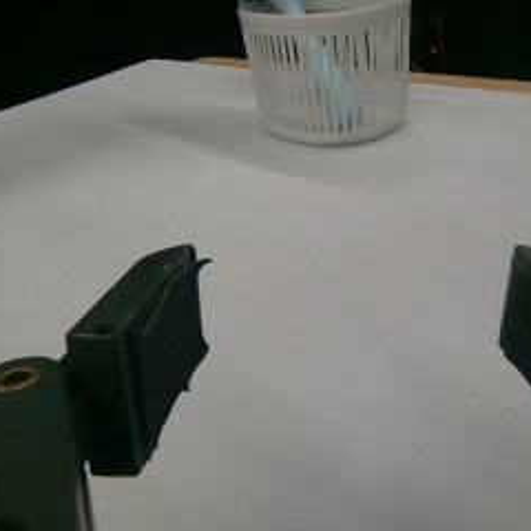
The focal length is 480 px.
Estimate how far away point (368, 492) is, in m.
0.150
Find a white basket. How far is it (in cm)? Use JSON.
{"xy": [328, 56], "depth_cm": 32.2}
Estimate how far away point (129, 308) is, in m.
0.076
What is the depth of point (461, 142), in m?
0.347
